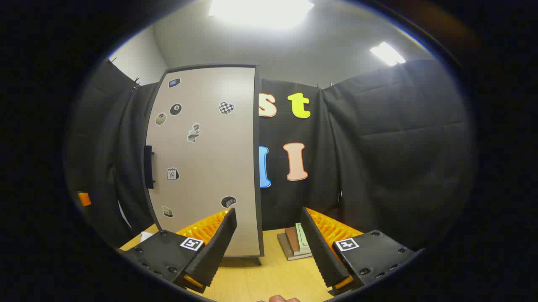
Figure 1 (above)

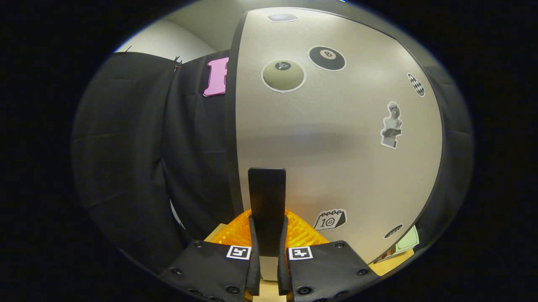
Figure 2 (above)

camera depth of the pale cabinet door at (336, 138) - 13 cm.
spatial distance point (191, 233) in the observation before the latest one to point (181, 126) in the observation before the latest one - 37 cm.
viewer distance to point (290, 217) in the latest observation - 12 cm.
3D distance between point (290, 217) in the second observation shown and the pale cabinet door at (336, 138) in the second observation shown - 10 cm.
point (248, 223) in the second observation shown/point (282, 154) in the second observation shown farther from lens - Point (282, 154) in the second observation shown.
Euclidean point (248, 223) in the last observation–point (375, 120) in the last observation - 18 cm.
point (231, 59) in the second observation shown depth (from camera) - 13 cm.
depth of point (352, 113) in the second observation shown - 12 cm.
